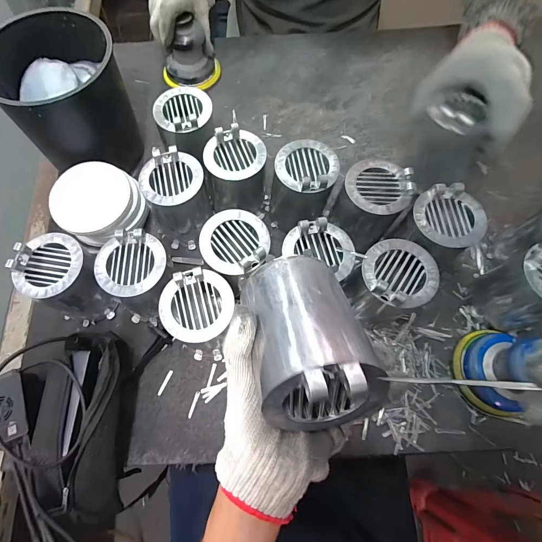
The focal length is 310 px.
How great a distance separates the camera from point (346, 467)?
468mm

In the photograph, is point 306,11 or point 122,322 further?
point 306,11

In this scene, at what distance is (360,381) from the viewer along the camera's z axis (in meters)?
0.180

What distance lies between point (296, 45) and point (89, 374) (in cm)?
75.7

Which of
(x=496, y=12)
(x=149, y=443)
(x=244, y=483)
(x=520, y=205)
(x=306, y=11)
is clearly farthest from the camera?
(x=306, y=11)

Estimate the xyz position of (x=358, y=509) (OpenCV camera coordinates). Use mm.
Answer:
(123, 346, 445)

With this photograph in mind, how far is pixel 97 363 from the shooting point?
378 mm

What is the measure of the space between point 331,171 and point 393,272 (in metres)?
0.162

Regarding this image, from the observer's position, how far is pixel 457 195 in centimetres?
44.2

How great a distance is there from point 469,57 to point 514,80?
6.5 cm

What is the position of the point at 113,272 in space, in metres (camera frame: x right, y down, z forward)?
(-0.195, 0.004, 0.366)

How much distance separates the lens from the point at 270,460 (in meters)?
0.228

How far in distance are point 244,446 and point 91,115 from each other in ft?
1.663

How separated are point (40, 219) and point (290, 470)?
1.830 ft

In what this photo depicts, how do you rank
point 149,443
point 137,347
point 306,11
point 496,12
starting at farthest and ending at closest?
point 306,11, point 496,12, point 137,347, point 149,443

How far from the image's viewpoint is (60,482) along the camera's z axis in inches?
12.82

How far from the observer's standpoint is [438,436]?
421mm

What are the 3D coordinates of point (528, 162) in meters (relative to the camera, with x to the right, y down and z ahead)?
(0.451, -0.188, 0.624)

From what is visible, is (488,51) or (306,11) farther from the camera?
(306,11)

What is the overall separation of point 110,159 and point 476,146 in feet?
1.829

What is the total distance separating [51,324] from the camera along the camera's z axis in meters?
0.449

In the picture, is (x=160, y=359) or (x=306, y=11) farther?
(x=306, y=11)

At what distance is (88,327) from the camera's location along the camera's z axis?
0.440m
